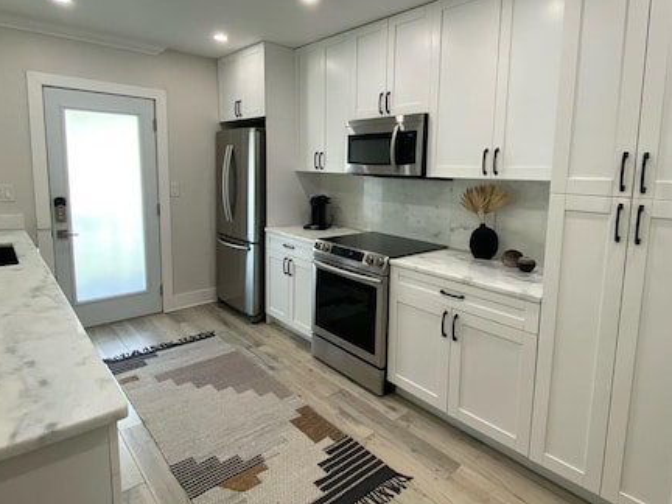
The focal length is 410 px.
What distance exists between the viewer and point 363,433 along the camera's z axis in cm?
240

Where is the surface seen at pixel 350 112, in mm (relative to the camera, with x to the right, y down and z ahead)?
(125, -1087, 3098)

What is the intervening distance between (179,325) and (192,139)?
1778mm

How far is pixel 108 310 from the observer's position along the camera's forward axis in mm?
3947

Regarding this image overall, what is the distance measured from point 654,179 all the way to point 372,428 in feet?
6.20

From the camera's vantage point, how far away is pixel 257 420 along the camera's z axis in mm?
2521

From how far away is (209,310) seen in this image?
4289 mm

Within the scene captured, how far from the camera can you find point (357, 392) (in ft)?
9.25

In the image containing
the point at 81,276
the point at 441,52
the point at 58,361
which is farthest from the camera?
the point at 81,276

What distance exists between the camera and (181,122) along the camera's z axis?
3.98 metres

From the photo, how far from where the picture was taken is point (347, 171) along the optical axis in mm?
3142

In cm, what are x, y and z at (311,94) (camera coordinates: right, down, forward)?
(-20, -138, 348)

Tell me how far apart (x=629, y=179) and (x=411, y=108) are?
57.7 inches

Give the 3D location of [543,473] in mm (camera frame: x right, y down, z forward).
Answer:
(1022, 1070, 2036)

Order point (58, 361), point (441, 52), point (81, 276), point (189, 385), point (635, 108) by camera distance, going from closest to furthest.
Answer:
point (58, 361) < point (635, 108) < point (441, 52) < point (189, 385) < point (81, 276)

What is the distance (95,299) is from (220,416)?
2021mm

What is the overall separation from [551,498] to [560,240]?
1.19 metres

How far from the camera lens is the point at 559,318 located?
5.86 ft

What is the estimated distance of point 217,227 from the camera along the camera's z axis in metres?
4.32

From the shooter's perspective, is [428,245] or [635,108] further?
[428,245]

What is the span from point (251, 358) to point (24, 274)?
1.67 metres

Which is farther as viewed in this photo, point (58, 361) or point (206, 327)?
point (206, 327)

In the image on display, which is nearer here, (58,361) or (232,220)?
(58,361)
